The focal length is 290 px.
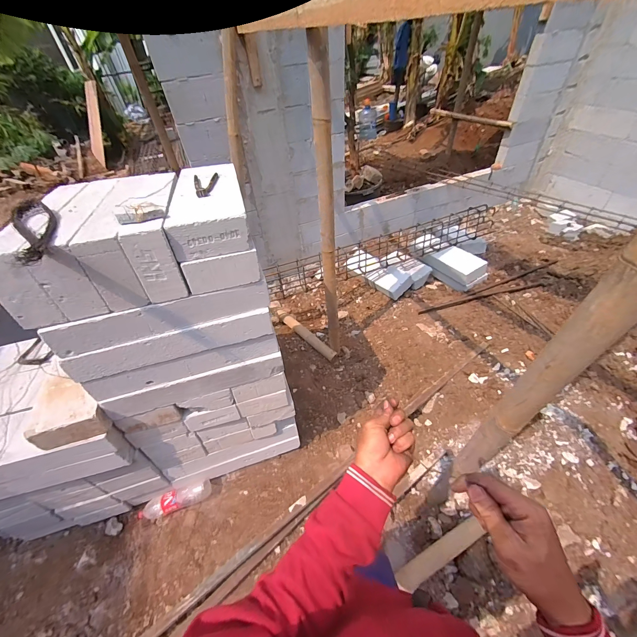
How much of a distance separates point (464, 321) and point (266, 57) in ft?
6.192

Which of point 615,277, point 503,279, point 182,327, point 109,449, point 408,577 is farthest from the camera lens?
point 503,279

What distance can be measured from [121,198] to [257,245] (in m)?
1.522

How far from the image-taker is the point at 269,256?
244.7 centimetres

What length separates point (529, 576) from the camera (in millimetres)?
281

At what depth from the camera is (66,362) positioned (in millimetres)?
798

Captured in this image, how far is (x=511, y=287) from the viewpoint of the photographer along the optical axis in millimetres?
1965

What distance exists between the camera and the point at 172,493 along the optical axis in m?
1.313

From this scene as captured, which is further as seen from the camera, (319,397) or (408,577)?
(319,397)

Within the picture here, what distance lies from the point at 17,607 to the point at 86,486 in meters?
0.540

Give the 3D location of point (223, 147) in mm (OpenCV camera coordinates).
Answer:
(-569, -1029, 1765)

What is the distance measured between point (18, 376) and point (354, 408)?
5.063ft

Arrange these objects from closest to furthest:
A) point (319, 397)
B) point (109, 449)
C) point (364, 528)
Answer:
point (364, 528), point (109, 449), point (319, 397)

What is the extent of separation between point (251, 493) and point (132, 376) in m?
0.829

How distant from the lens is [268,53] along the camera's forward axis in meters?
1.533

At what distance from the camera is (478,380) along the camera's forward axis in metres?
1.532

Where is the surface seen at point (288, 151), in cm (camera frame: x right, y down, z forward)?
(-19.7, -111.5, 195.3)

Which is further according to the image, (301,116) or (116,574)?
(301,116)

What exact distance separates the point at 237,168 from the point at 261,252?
671 millimetres

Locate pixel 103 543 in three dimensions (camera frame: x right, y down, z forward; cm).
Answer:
(-94.1, 98.4, 128.4)

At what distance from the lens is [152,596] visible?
3.681 feet

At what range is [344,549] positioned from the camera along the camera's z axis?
35.9cm
